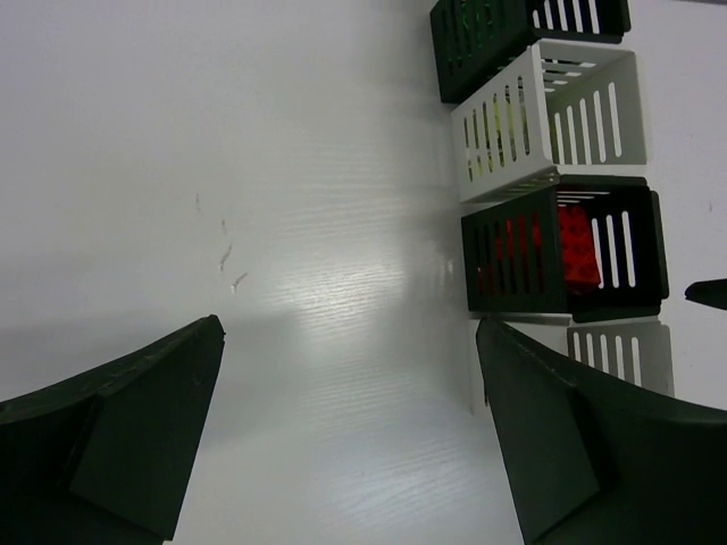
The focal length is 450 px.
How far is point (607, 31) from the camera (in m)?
0.29
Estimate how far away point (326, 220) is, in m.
0.32
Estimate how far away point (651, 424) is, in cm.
6.0
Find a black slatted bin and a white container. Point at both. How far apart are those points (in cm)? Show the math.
Black slatted bin: at (518, 249), depth ≈ 28.5 cm
White container: at (561, 112), depth ≈ 34.1 cm
Offset across the image ≈ 12.0 cm
Depth offset = 34.1 − 28.5 = 5.6 cm
Distance = √(offset across the image² + depth offset²) = √(12.0² + 5.6²) = 13.2 cm
